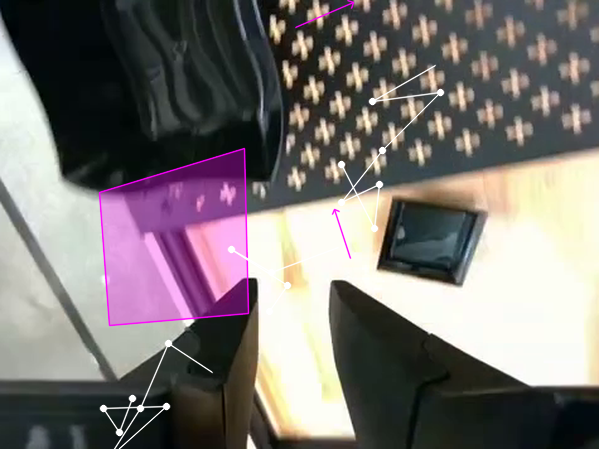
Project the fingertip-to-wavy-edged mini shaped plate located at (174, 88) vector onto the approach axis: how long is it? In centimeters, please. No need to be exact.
The forward offset of the wavy-edged mini shaped plate located at (174, 88) from the gripper's fingertips along the gripper's axis is 8 centimetres.
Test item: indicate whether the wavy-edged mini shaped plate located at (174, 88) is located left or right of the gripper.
With respect to the fingers, the wavy-edged mini shaped plate located at (174, 88) is located on the left.
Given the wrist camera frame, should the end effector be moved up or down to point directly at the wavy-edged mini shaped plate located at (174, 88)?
To line up on the wavy-edged mini shaped plate located at (174, 88), the camera view shows the gripper should go up.
